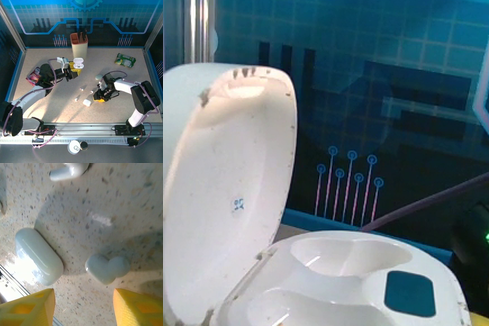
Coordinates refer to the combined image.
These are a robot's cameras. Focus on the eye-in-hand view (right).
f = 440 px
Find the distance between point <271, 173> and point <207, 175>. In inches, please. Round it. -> Approximately 1 inch.
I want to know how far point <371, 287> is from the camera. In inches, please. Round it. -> It's roughly 3 inches from the lens.
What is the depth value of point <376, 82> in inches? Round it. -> Somewhere near 29 inches.
